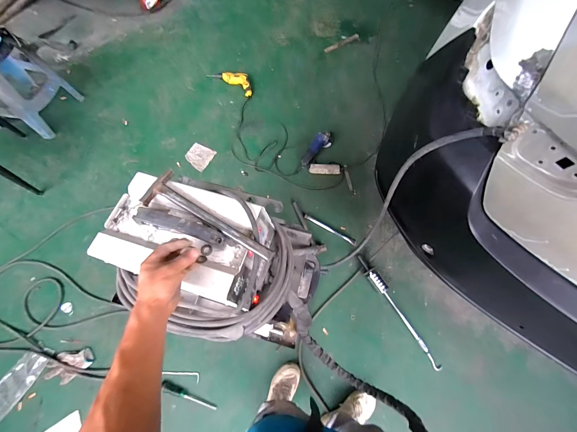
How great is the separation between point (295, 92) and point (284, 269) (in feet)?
5.261

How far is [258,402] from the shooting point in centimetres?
115.1

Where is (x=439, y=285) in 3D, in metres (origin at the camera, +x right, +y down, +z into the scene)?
(0.738, 0.342, 1.313)

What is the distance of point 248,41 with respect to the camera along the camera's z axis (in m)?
2.039

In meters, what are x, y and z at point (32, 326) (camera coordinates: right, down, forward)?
(-1.141, 0.493, 1.196)

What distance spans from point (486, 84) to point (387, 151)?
0.371 m

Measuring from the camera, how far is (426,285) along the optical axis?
1327mm

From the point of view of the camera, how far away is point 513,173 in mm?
689

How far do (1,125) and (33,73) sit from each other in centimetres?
43.0

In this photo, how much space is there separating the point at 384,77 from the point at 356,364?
199.0cm

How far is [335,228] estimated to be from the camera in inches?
58.09

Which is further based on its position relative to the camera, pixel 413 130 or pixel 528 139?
pixel 413 130

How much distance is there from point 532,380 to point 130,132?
2382mm

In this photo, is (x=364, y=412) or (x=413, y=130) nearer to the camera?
(x=413, y=130)

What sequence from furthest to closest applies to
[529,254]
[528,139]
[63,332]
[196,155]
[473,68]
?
[196,155], [63,332], [473,68], [529,254], [528,139]

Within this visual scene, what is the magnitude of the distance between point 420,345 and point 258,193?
1.105 m

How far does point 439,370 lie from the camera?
46.80 inches

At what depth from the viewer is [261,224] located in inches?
24.29

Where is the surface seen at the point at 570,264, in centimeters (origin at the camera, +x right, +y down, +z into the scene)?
(103.5, 17.9, 98.5)

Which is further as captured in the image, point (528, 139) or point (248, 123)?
point (248, 123)

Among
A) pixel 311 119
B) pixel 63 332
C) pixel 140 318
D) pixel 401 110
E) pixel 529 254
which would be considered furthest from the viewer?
pixel 311 119

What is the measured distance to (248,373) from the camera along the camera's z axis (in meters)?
1.206

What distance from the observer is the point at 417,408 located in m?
1.143
